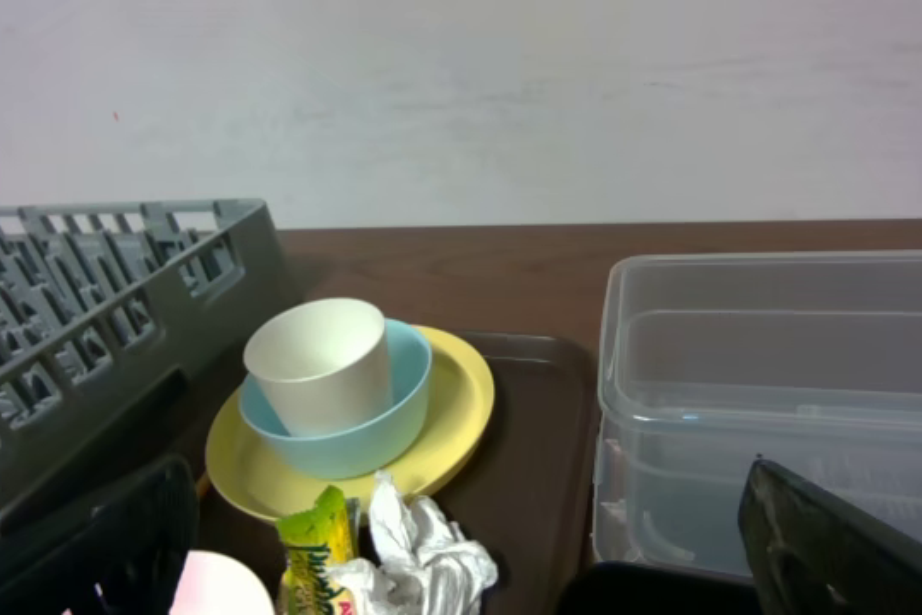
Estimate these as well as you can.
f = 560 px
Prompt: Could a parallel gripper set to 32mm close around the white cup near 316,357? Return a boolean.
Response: False

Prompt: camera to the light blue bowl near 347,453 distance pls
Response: 30.4cm

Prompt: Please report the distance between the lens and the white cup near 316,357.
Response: 32.1cm

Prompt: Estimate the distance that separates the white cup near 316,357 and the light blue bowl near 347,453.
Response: 5.8cm

